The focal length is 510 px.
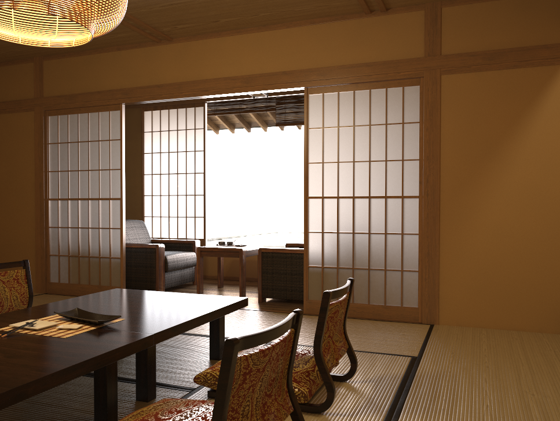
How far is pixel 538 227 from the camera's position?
3.75m

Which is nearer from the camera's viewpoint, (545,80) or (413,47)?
(545,80)

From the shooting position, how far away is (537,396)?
2.47 m

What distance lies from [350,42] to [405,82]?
0.57 m

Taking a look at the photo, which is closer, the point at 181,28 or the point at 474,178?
the point at 474,178

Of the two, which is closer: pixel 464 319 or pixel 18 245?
pixel 464 319

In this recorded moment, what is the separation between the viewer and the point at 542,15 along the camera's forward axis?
3.74 metres

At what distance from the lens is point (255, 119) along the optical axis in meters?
7.84

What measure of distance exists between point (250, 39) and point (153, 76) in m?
1.04

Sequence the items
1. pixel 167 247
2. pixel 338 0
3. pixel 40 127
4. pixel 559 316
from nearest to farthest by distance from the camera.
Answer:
pixel 559 316
pixel 338 0
pixel 40 127
pixel 167 247

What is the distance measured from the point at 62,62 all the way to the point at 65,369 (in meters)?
4.41

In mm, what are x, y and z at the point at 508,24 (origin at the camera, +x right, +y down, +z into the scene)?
(1687, -1371, 3823)

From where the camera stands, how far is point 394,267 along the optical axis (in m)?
7.20

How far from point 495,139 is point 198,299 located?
248 centimetres

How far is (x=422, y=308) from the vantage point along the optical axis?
4.04 metres

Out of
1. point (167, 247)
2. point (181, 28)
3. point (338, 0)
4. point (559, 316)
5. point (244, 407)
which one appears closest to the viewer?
point (244, 407)

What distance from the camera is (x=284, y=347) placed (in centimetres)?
171

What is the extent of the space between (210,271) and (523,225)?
397cm

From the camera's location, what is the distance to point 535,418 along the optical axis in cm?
220

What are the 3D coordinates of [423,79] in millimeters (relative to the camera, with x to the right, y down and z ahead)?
(1125, -1031, 4059)

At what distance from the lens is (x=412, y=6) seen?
4.06 m

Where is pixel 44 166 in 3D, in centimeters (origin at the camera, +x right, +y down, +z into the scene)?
(-249, -46, 544)

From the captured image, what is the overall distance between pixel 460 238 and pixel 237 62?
2.44 meters
